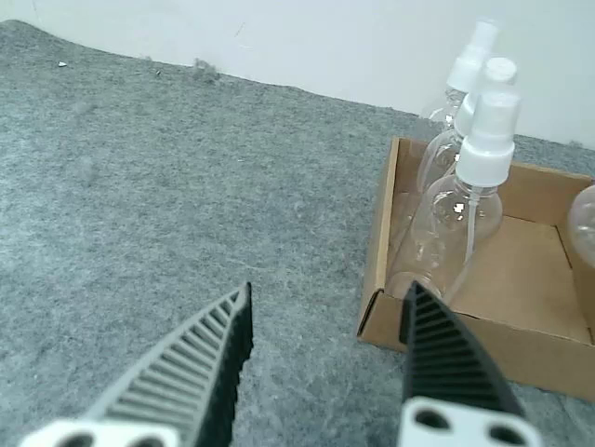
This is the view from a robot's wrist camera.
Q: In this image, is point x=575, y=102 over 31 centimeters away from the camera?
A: yes
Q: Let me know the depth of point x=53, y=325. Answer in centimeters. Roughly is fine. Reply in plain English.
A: The z-distance from the camera to point x=53, y=325 is 27 centimeters.
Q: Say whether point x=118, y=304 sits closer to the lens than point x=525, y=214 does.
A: yes
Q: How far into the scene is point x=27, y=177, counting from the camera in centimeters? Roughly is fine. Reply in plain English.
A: The z-distance from the camera to point x=27, y=177 is 36 centimeters.
